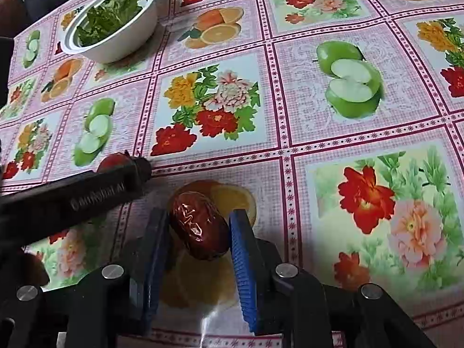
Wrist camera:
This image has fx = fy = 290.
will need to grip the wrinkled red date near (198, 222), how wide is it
19 mm
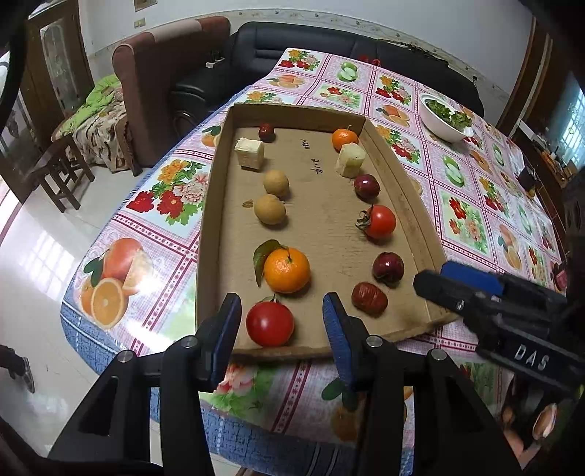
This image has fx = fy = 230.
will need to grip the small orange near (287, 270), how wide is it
33 mm
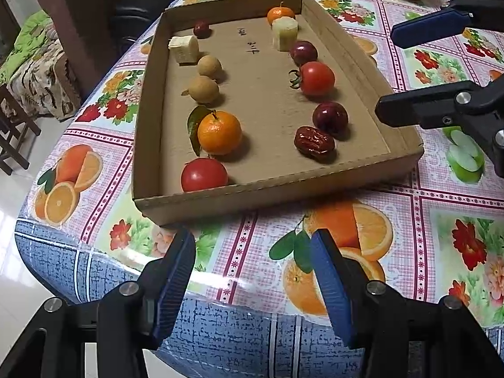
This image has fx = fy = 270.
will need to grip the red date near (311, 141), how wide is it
22 mm
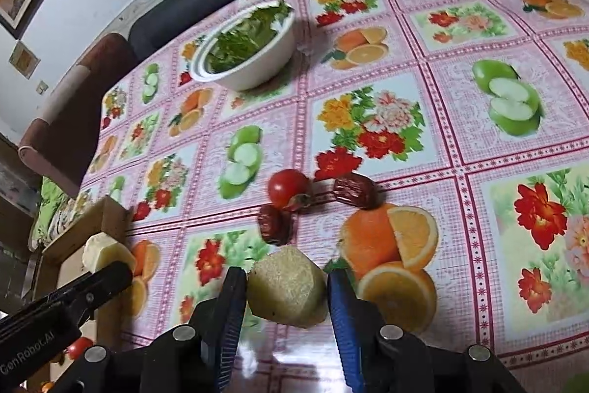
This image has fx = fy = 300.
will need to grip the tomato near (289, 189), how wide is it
32 mm
